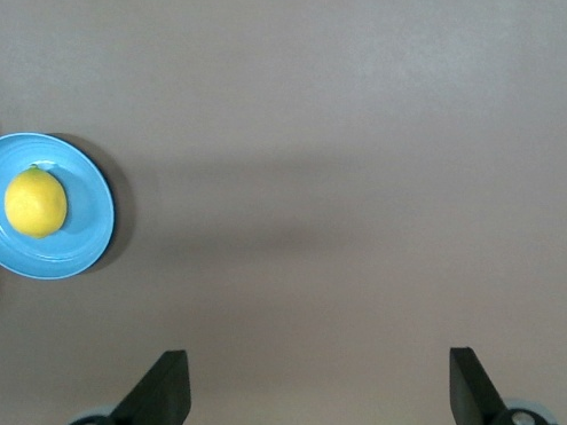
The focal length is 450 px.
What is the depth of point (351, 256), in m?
0.612
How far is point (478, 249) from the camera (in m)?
0.608
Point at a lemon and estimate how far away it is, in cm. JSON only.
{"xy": [34, 202], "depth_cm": 53.8}
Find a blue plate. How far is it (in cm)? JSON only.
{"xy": [65, 253], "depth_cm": 60.3}
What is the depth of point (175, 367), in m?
0.137
